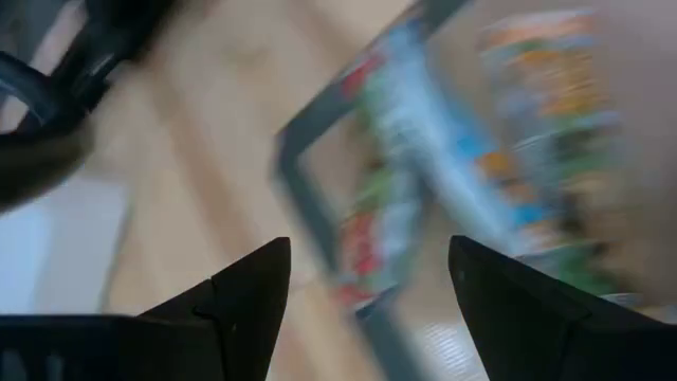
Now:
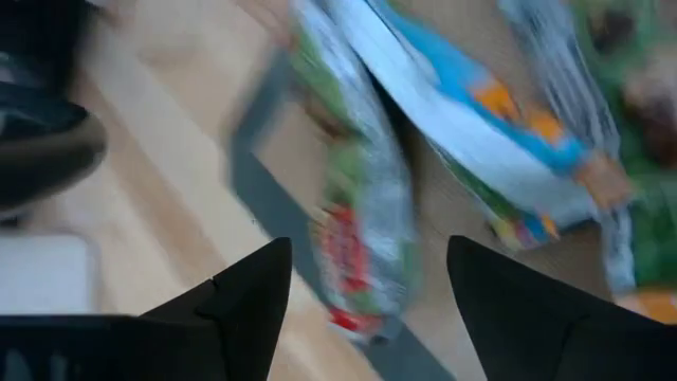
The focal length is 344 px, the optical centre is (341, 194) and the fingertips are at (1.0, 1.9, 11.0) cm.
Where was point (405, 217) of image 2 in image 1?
[415, 228]
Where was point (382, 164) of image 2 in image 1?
[405, 188]
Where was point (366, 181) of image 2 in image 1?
[389, 197]
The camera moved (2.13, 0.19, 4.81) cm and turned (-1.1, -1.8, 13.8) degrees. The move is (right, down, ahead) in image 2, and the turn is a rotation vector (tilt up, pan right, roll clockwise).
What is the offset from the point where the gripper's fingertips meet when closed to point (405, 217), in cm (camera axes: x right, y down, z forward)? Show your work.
In image 1: (415, 228)
Lens distortion: small
Without the rotation = (415, 228) rotated by (1.1, 1.8, -13.8) degrees = (431, 202)
Disparity in x = 431 - 405 = 26 px
Pixels from centre = 431 - 341 = 90 px
Depth = (focal length × move right - pixels from centre × move ahead) / disparity = (344 × 2.13 - 90 × 4.81) / 26 = (732.72 - 432.9) / 26 = 299.82 / 26 = 11.5 cm
Right of the camera = (x - centre x) × depth / focal length = (405 - 341) × 11.5 / 344 = 2.1 cm
Down from the camera = (y - centre y) × depth / focal length = (217 - 194) × 11.5 / 344 = 0.8 cm
From the fingertips = (right, down, depth) - fingertips = (2.1, 0.8, 11.5) - (1.0, 1.9, 11.0) = (1.1, -1.1, 0.5) cm
Is that point where the fingertips would close? maybe
